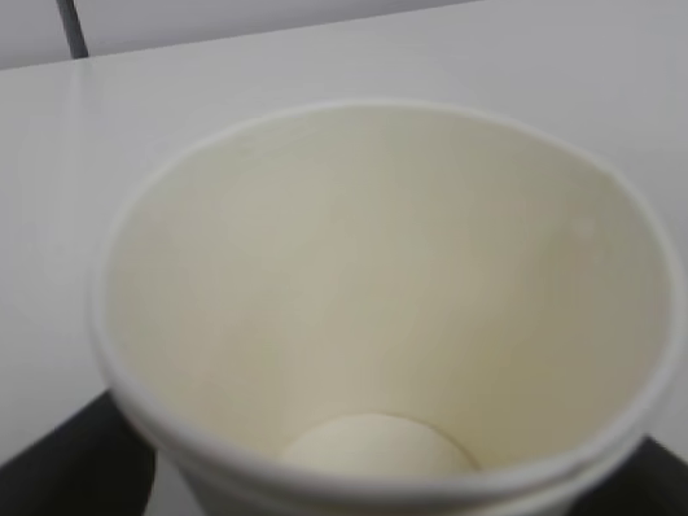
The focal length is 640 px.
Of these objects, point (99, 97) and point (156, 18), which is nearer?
point (99, 97)

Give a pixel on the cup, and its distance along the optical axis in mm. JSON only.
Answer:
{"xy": [384, 289], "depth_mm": 132}

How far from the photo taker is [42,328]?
7.22 inches

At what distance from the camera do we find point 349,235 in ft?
0.404

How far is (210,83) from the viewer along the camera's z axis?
30.3cm

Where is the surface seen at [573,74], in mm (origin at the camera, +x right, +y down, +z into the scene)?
(110, -88, 306)

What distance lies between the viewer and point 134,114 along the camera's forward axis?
28.1cm

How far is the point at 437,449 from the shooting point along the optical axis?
0.152 meters

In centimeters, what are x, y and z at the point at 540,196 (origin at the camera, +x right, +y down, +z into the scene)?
(3.2, -1.0, 10.5)

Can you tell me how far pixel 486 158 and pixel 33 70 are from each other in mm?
284

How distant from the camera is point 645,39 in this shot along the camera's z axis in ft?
1.102

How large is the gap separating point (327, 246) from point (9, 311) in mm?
116

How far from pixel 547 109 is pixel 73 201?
199 millimetres

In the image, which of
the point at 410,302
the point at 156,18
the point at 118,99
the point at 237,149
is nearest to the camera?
the point at 237,149

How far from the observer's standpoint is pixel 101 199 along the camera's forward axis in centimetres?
23.2

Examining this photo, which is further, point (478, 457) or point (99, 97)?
point (99, 97)

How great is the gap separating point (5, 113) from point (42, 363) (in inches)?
6.21

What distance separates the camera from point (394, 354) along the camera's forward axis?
143mm
